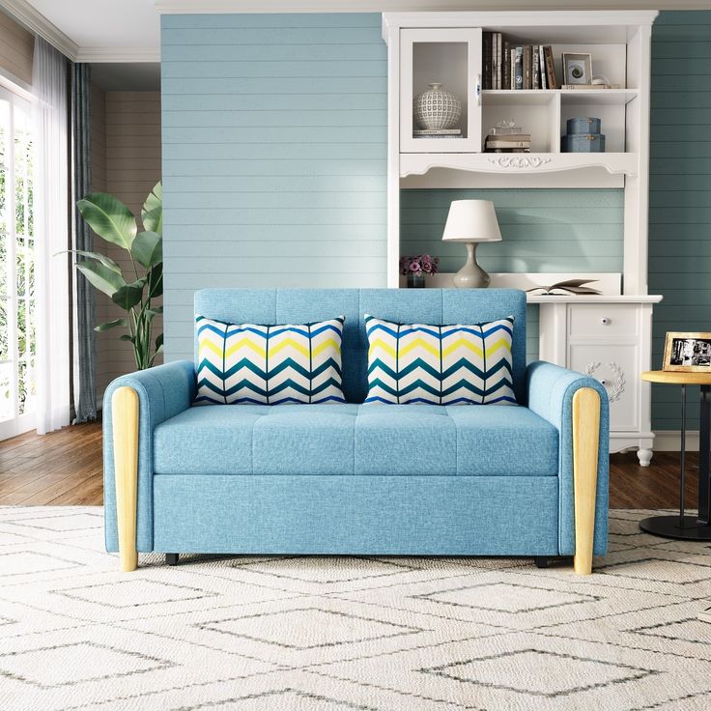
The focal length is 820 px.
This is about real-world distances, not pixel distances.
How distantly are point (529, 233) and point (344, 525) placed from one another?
9.20 ft

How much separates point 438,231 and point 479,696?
11.3 ft

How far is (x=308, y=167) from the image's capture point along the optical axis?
185 inches

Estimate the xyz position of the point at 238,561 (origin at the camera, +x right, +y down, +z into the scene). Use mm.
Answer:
(-368, 646, 2576)

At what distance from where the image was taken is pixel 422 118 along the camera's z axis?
4.38 metres

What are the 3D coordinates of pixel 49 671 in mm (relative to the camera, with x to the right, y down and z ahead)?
(-652, 675, 1754)

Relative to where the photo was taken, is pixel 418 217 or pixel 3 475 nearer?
pixel 3 475

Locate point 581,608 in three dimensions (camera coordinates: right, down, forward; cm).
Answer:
(59, 66, 216)

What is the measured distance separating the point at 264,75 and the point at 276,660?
367 cm

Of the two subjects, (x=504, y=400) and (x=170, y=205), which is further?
(x=170, y=205)

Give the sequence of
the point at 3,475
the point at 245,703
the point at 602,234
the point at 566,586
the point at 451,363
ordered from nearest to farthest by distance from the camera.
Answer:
the point at 245,703 → the point at 566,586 → the point at 451,363 → the point at 3,475 → the point at 602,234

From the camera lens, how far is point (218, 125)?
4.70m

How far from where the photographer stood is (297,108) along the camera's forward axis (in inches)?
185

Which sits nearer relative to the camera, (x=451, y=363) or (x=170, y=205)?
(x=451, y=363)

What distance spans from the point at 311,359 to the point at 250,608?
1067mm

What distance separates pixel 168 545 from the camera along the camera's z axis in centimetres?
247

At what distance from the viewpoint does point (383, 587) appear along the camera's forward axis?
233 centimetres

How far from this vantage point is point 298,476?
2.44 meters

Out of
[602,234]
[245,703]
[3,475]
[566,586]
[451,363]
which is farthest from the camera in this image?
[602,234]

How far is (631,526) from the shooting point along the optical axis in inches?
118

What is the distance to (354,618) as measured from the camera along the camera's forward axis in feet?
6.81

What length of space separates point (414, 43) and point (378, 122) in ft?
1.60

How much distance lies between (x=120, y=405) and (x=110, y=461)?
173 millimetres
